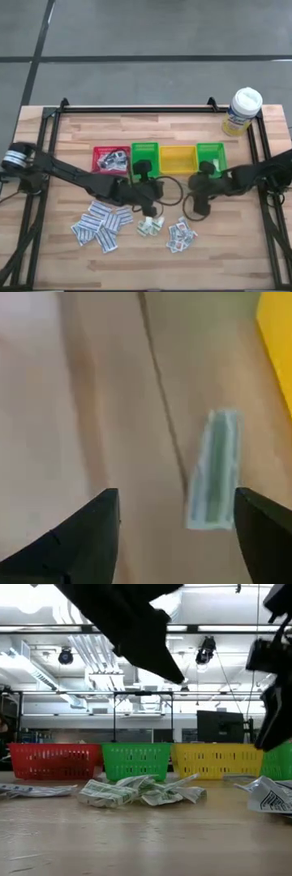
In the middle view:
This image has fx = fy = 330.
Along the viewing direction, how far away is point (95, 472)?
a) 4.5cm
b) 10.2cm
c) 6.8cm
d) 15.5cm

d

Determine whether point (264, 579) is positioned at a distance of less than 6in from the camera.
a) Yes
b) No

a

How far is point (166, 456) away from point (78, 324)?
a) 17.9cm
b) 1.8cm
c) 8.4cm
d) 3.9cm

c

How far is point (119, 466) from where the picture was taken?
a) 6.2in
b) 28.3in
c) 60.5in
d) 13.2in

a

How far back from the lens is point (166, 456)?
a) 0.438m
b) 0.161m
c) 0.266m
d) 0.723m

b

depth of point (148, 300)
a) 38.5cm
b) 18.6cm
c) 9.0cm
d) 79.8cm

b

